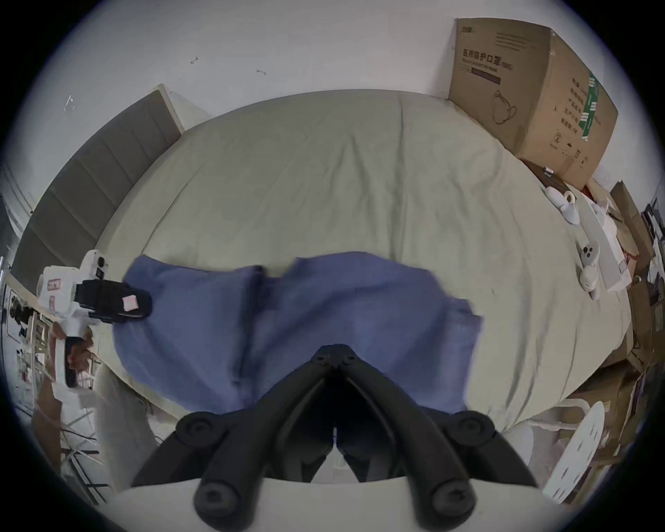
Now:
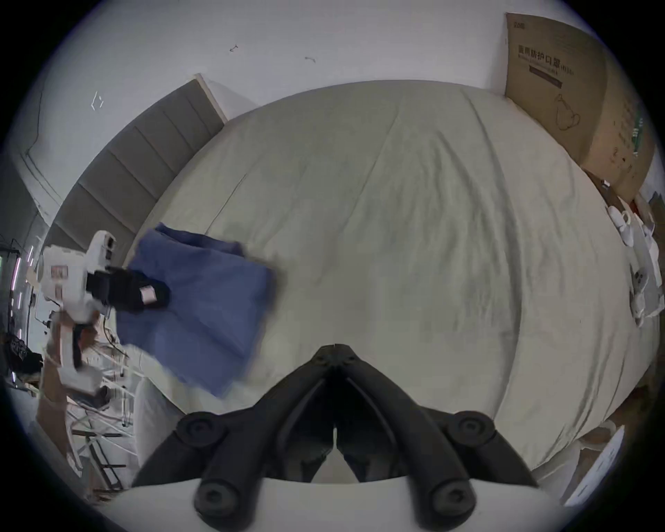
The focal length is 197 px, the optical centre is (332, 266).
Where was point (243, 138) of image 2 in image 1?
[192, 149]
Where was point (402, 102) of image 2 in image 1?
[332, 109]
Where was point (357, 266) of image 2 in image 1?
[251, 250]
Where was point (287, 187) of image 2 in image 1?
[215, 192]
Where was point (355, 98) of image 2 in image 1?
[293, 108]
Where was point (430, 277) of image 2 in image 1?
[306, 255]
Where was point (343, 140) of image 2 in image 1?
[266, 148]
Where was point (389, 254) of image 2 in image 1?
[276, 239]
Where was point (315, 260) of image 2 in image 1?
[223, 248]
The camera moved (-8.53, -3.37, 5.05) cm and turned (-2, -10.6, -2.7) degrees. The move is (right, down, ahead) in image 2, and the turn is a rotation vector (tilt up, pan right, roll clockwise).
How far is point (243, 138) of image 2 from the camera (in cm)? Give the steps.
Same point in image 1: (192, 149)
Lens distortion: too large to triangulate
Estimated depth ≈ 52.4 cm
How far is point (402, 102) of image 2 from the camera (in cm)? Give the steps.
Same point in image 1: (332, 109)
Lens distortion: too large to triangulate
Estimated depth ≈ 40.3 cm
